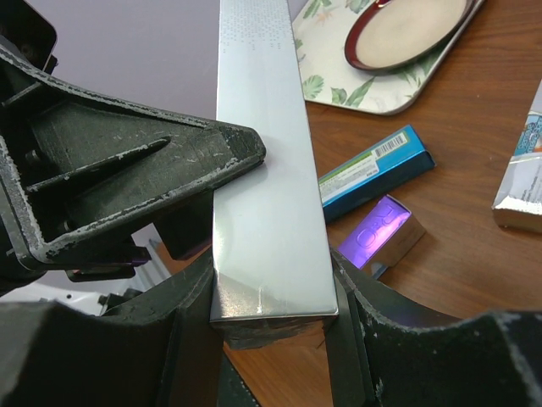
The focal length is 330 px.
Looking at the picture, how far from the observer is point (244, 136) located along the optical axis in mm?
126

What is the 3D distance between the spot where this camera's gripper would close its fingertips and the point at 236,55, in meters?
0.10

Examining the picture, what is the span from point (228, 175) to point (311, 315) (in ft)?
0.19

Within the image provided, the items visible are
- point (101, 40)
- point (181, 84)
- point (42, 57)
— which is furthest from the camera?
point (181, 84)

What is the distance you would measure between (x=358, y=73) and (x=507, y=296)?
41.0cm

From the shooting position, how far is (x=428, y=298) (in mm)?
84

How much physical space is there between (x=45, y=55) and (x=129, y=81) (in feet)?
1.63

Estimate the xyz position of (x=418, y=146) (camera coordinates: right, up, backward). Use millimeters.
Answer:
(160, 71, -377)

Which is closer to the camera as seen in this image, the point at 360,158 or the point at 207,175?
the point at 207,175

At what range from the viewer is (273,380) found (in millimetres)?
404

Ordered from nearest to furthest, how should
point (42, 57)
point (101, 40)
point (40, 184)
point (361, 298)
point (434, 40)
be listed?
point (361, 298) < point (40, 184) < point (42, 57) < point (434, 40) < point (101, 40)

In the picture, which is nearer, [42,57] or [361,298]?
[361,298]

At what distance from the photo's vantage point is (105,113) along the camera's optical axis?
0.412 ft

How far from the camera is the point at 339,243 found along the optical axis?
43.5 cm

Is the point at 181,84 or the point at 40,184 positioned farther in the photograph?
the point at 181,84

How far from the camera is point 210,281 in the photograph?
0.349 ft

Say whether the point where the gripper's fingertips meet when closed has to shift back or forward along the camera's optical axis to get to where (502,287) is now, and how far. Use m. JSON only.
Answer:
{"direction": "forward", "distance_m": 0.150}

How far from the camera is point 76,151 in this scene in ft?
0.41

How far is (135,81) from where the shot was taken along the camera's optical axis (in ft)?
2.11

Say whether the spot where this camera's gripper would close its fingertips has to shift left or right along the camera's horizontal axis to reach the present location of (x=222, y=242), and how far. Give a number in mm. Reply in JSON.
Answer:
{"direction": "left", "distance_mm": 18}

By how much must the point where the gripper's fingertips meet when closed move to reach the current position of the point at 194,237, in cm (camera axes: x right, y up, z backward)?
(-4.3, 0.2, -3.0)

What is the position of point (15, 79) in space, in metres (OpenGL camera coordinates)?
(-0.097, 0.048, -0.122)

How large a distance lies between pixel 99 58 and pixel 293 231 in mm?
645

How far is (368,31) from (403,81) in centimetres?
15.1

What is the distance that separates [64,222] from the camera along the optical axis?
0.12 metres

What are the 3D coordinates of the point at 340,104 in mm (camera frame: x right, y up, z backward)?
(104, 172, -551)

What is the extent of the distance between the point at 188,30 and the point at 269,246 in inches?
27.16
